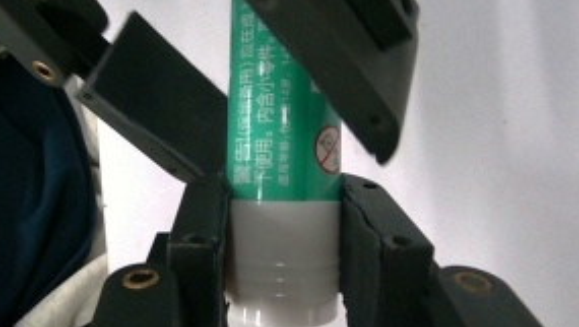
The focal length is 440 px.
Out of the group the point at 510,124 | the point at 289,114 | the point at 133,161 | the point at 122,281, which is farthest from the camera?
the point at 133,161

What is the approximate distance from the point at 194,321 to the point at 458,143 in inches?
5.02

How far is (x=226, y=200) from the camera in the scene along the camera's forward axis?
0.296 feet

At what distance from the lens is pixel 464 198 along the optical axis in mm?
167

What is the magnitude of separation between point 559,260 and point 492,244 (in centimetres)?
2.0

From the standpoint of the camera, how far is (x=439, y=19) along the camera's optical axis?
0.17m

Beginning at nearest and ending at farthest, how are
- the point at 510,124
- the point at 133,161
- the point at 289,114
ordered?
the point at 289,114 < the point at 510,124 < the point at 133,161

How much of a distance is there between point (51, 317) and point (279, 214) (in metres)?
0.30

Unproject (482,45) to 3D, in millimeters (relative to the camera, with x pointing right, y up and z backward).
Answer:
(67, 42, -167)

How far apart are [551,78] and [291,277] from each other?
123mm

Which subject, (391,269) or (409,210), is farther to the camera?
(409,210)

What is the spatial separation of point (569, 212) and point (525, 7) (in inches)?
2.79

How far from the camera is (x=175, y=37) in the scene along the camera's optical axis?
211 mm

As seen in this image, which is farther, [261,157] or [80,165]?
[80,165]

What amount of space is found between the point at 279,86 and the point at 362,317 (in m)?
0.05

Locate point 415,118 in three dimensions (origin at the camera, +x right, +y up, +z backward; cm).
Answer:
(4.7, 1.7, -17.4)

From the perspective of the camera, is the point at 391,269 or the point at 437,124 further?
the point at 437,124

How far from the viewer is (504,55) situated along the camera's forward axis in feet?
0.54

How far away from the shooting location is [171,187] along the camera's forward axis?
8.26 inches

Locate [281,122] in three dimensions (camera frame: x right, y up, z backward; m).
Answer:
(-0.002, 0.008, -0.087)

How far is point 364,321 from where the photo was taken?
0.08m

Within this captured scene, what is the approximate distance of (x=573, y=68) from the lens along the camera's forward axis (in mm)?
157

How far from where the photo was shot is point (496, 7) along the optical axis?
16.5cm
